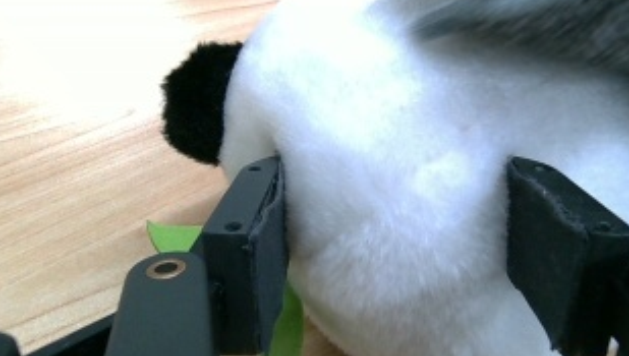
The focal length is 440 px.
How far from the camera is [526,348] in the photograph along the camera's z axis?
0.104m

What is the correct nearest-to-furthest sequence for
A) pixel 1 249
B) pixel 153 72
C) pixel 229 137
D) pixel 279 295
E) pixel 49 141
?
pixel 279 295 < pixel 229 137 < pixel 1 249 < pixel 49 141 < pixel 153 72

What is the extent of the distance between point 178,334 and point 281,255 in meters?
0.040

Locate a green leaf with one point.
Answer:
(279, 342)

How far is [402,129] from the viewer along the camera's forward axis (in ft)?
0.347

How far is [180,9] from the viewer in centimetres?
25.0

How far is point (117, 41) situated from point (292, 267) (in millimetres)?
172

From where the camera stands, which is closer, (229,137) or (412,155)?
(412,155)

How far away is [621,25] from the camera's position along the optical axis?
96 millimetres

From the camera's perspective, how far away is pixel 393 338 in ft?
0.356

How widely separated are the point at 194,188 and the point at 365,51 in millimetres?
97

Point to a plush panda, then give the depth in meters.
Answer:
(436, 186), 0.104 meters

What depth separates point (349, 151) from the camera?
4.20 inches

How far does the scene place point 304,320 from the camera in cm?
15.2

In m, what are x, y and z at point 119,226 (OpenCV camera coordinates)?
(-0.069, 0.018, 0.163)

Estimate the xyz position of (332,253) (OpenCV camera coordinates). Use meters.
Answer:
(0.004, 0.017, 0.097)

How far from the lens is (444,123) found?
106 mm

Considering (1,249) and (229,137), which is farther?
(1,249)
